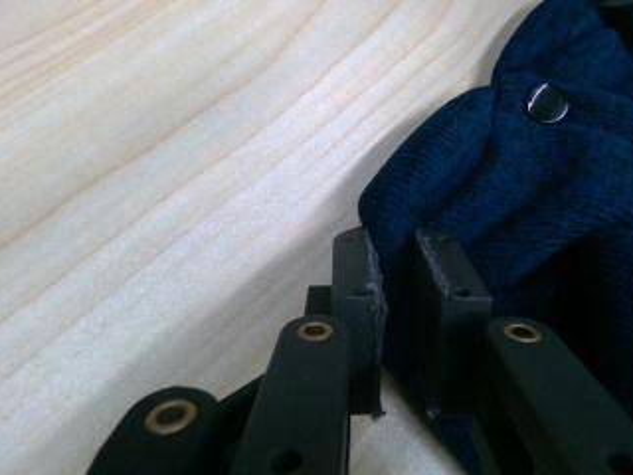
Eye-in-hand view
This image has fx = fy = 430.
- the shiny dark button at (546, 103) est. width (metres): 0.010
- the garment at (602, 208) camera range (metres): 0.088
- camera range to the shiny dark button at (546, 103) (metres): 0.107
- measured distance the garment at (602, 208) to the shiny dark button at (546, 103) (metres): 0.034
